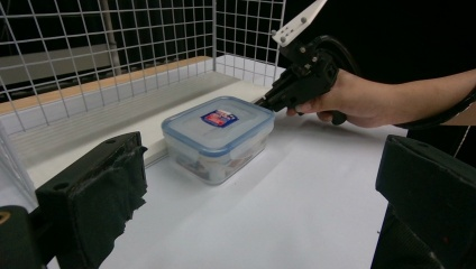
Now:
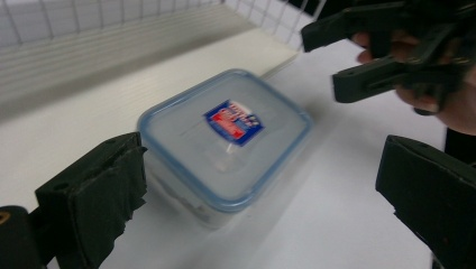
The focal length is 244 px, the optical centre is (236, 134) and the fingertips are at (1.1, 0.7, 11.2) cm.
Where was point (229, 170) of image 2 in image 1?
[215, 138]
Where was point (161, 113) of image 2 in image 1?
[175, 118]
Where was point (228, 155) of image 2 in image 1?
[214, 132]
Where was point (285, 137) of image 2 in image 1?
[254, 122]
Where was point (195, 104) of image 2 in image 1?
[196, 113]
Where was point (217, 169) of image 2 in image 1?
[207, 138]
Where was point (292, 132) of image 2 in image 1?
[259, 120]
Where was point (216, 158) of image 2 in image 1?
[207, 134]
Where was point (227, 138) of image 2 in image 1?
[214, 125]
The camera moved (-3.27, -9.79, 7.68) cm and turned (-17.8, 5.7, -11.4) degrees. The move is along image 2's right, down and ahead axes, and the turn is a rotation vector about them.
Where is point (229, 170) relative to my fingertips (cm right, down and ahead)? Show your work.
Same point in image 1: (215, 138)
Lens distortion: small
Corrected for the turn = (215, 138) rotated by (17.8, -5.7, 11.4) degrees = (196, 53)
Shift in y = 53 - 170 = -117 px
Pixels from centre = 53 - 134 = -81 px
Depth = (focal length * move down - pixels from centre * move ahead) / shift = (244 * (-9.79) - (-81) * 7.68) / (-117) = (-2388.76 - (-622.08)) / (-117) = -1766.68 / (-117) = 15.1 cm
Right of the camera = (x - centre x) * depth / focal length = (229 - 236) * 15.1 / 244 = -0.4 cm
Down from the camera = (y - centre y) * depth / focal length = (170 - 134) * 15.1 / 244 = 2.2 cm
Offset = (right, down, depth) - fingertips = (-0.4, 2.2, 15.1) - (1.1, 0.7, 11.2) = (-1.5, 1.5, 3.9) cm
Between the fingers? no
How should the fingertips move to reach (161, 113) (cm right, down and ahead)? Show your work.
Same point in image 1: (175, 118)
Lens distortion: small
Corrected for the turn = (175, 118) rotated by (17.8, -5.7, 11.4) degrees = (155, 20)
Shift in y = 20 - 113 = -93 px
Pixels from centre = 20 - 134 = -114 px
Depth = (focal length * move down - pixels from centre * move ahead) / shift = (244 * (-9.79) - (-114) * 7.68) / (-93) = (-2388.76 - (-875.52)) / (-93) = -1513.24 / (-93) = 16.3 cm
Right of the camera = (x - centre x) * depth / focal length = (161 - 236) * 16.3 / 244 = -5.0 cm
Down from the camera = (y - centre y) * depth / focal length = (113 - 134) * 16.3 / 244 = -1.4 cm
Offset = (right, down, depth) - fingertips = (-5.0, -1.4, 16.3) - (1.1, 0.7, 11.2) = (-6.1, -2.1, 5.1) cm
Between the fingers? no
